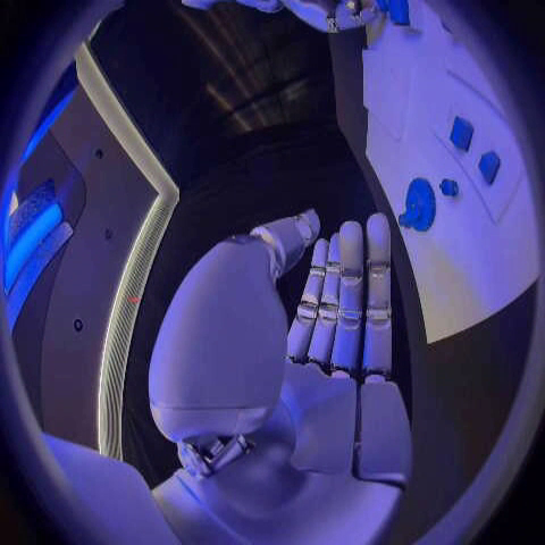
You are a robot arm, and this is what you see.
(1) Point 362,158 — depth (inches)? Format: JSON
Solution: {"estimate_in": 14.2}
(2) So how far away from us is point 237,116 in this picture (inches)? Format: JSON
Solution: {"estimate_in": 38.1}
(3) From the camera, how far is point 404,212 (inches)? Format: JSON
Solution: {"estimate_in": 8.1}
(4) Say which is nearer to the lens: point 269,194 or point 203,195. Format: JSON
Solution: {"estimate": "point 269,194"}
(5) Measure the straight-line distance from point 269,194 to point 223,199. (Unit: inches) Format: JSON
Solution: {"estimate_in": 15.2}
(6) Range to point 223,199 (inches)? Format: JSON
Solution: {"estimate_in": 40.1}
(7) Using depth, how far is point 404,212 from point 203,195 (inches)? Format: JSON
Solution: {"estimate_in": 52.8}
